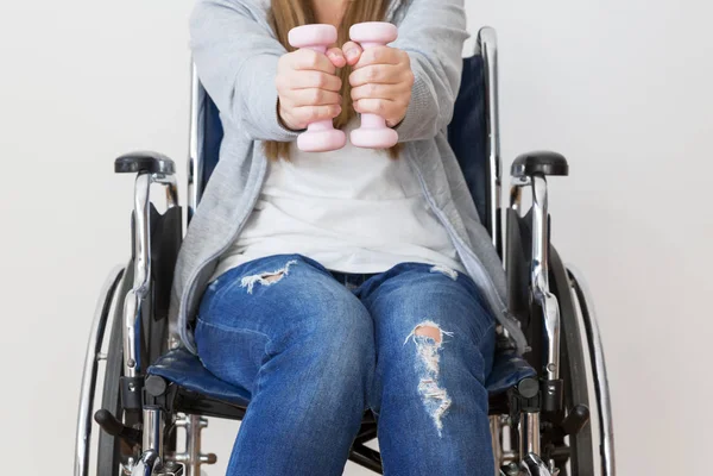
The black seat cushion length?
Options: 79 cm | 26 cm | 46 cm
46 cm
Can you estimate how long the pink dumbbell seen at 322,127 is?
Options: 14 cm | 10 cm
14 cm
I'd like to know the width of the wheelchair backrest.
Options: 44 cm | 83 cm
44 cm
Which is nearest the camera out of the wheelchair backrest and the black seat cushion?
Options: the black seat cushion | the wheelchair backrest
the black seat cushion
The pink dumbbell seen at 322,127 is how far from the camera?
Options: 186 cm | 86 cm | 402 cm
186 cm
